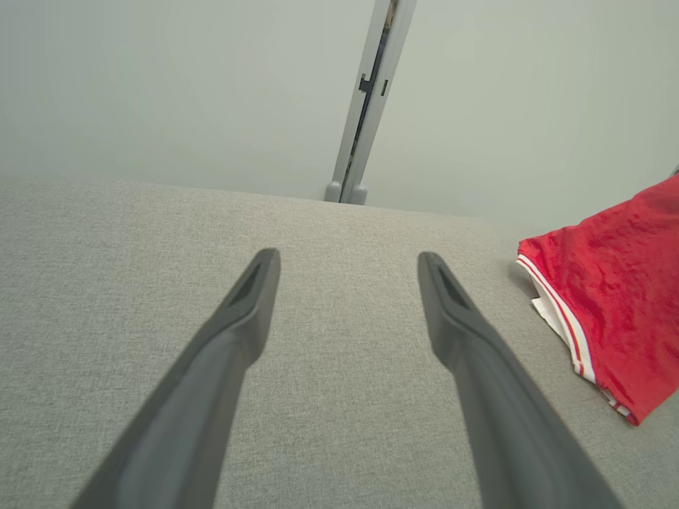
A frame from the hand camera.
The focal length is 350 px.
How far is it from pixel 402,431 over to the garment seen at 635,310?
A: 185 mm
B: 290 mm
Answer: B
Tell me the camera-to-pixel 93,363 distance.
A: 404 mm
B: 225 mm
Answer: B
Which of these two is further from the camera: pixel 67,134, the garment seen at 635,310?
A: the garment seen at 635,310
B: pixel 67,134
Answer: B
